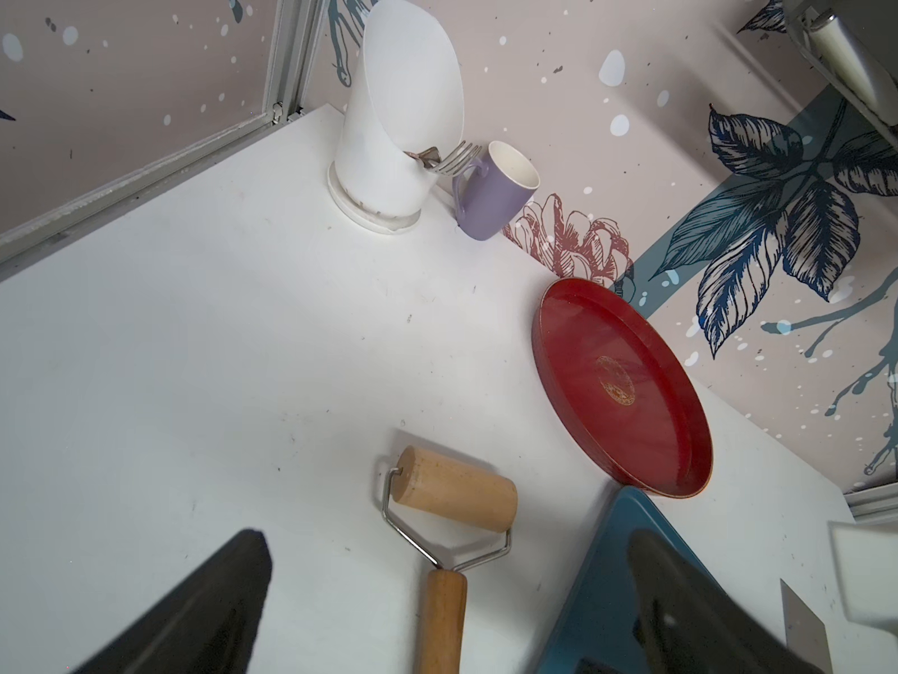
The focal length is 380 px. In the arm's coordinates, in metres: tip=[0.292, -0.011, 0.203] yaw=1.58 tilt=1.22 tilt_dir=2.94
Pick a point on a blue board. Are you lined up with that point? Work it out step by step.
Blue board: at (594, 644)
Spot straight below the gripper: (288, 615)
Offset right in the image ≈ 0.238 m
Offset up in the image ≈ -0.010 m
Image right, in the arm's axes = (cos(yaw), sin(yaw)) = (cos(1.58), sin(1.58)) = (-0.009, 1.000)
Image up, in the arm's axes = (-sin(yaw), cos(yaw)) = (-1.000, -0.009)
Move = offset right * image right + offset up * image up = 0.238 * (-0.009, 1.000) + (-0.010) * (-1.000, -0.009) = (0.008, 0.238) m
New position = tip + move = (0.292, -0.011) + (0.008, 0.238) = (0.300, 0.227) m
Distance to move = sqrt(0.008^2 + 0.238^2) = 0.238 m
Lined up (within 0.02 m)? 0.238 >= 0.02, so no
